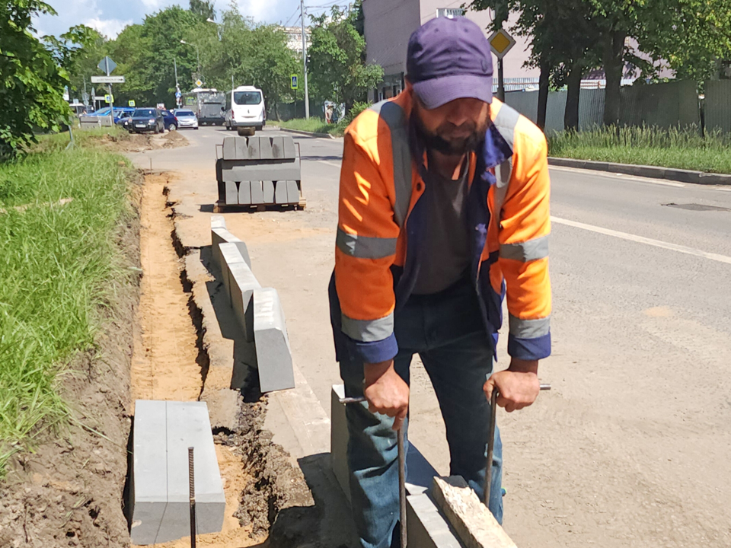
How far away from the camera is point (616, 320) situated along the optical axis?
18.6 ft

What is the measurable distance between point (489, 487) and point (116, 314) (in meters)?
3.46

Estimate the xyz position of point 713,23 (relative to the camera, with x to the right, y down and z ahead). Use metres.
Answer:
(7.85, -5.65, 17.25)

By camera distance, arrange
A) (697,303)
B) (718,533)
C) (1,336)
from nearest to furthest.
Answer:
1. (718,533)
2. (1,336)
3. (697,303)

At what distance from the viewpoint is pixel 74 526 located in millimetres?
2908

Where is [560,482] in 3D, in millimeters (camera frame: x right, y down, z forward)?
(865, 926, 3396)

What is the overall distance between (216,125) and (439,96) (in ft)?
202

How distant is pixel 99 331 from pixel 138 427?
94 cm

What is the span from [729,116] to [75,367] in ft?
57.2

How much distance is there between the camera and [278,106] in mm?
69125

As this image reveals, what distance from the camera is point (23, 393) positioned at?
3250 millimetres

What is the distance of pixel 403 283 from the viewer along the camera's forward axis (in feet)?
7.42

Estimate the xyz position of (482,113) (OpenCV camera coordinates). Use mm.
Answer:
(312, -428, 2039)

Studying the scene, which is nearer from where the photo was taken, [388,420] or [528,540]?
[388,420]

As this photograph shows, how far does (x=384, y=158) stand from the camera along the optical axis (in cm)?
203

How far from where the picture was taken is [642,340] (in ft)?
17.1

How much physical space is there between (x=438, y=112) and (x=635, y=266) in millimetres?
5808

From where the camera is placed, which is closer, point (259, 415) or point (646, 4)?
point (259, 415)

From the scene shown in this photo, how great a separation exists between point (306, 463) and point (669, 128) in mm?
17371

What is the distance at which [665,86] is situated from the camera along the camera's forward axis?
19359 mm

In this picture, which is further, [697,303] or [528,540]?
[697,303]

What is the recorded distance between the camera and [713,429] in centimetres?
383

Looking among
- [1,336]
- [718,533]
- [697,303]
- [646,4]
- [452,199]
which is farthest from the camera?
[646,4]
